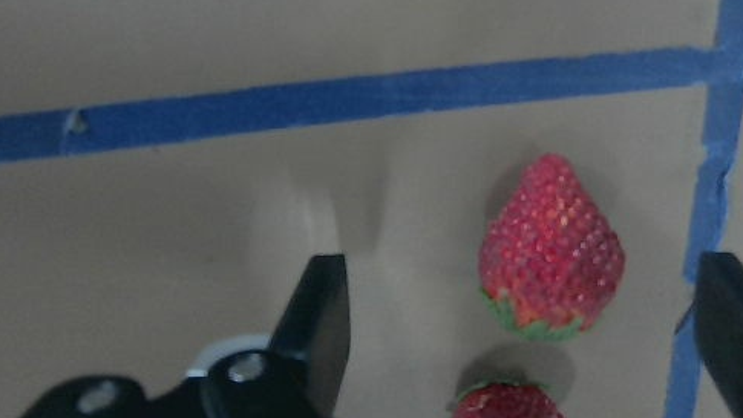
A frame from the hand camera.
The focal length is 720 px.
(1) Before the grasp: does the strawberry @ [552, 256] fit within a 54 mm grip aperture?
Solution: Yes.
